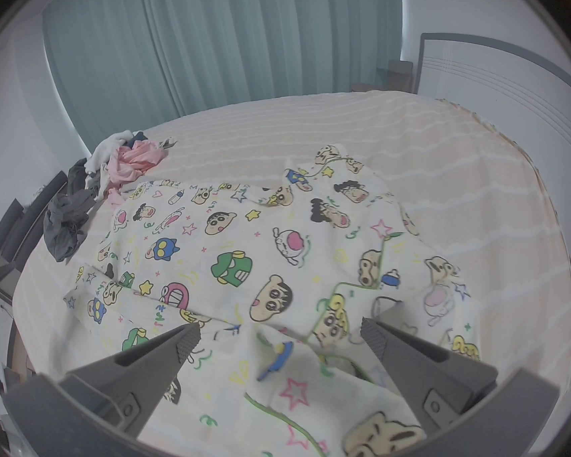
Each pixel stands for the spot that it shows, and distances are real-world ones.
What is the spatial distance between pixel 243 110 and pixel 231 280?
33.94 inches

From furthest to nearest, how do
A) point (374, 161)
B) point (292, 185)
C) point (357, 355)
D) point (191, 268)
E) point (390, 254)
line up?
1. point (374, 161)
2. point (292, 185)
3. point (191, 268)
4. point (390, 254)
5. point (357, 355)

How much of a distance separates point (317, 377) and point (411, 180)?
1.026 ft

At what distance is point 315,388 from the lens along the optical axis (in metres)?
0.089

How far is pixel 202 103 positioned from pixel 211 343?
63.38 inches

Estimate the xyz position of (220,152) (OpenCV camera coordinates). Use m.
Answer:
(-0.171, -0.203, 0.423)

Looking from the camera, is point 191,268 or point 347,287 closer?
point 347,287

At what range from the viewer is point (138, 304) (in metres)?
0.161

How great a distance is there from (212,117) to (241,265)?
35.08 inches

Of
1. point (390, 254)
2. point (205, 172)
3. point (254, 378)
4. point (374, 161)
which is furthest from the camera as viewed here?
point (205, 172)

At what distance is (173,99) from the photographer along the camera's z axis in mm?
1067

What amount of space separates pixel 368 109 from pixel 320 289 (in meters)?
0.607

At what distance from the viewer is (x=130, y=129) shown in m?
1.209

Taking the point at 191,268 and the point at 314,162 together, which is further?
the point at 314,162

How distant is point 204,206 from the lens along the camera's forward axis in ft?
0.905

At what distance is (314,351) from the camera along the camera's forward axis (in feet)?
0.373

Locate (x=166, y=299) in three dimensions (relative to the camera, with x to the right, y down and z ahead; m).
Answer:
(-0.141, 0.083, 0.168)

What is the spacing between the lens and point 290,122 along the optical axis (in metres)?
0.524

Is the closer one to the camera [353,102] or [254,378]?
[254,378]

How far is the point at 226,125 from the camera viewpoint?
1.964 ft

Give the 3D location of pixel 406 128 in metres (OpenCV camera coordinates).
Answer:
(0.300, -0.248, 0.345)

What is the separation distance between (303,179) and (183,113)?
5.126 ft

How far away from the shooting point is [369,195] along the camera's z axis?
0.744 ft
